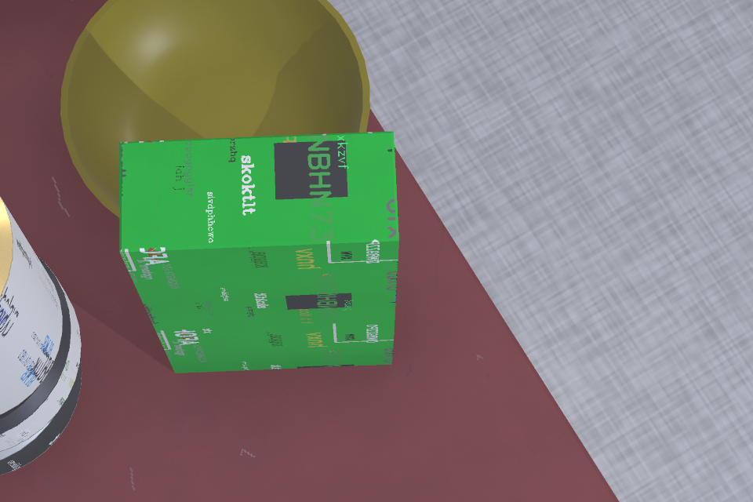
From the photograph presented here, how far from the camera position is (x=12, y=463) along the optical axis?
0.739 metres

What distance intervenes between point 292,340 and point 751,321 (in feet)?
3.595

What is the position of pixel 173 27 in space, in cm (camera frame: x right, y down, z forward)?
(-8.8, -9.8, 79.9)

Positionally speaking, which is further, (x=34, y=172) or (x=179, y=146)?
(x=34, y=172)

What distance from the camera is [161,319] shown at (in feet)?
2.235

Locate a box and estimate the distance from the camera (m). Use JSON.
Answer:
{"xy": [264, 248], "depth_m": 0.599}

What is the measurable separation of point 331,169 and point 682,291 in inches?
46.88

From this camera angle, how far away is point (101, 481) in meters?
0.755

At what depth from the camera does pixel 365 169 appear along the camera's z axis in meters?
0.604

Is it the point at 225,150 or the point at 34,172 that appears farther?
the point at 34,172

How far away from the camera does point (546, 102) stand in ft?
5.927

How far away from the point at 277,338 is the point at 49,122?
0.527 feet

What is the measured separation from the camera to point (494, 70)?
181.6 centimetres

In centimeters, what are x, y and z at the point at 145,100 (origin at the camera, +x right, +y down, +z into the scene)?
(-10.1, -6.5, 79.8)

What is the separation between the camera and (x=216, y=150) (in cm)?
60.5

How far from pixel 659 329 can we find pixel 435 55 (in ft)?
1.148

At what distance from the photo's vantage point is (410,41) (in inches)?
71.82

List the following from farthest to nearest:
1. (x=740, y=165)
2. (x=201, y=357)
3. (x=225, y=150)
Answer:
1. (x=740, y=165)
2. (x=201, y=357)
3. (x=225, y=150)
